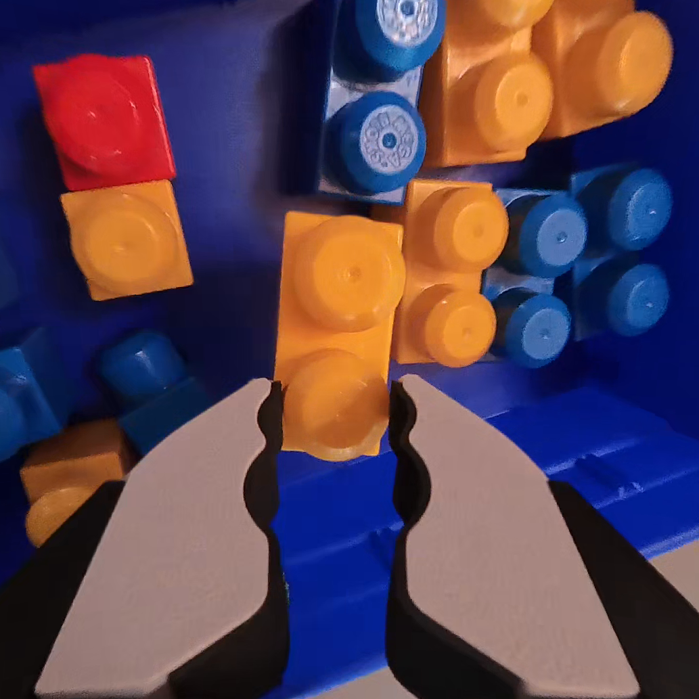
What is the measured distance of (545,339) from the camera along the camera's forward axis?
197mm

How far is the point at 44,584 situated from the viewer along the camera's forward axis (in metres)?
0.070

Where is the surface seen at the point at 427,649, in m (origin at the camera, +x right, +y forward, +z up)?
(0.010, 0.065, -0.039)

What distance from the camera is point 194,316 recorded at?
217 millimetres

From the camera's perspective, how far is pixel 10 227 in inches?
7.62

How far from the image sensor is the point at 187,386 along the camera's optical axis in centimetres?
19.2

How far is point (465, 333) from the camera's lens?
18.7cm

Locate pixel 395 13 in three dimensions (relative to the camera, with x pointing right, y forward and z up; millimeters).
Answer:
(12, 159, 87)

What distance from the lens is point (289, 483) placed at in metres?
0.244

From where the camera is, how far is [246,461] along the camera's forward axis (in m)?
0.096

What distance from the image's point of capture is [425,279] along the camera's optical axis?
19.9 centimetres
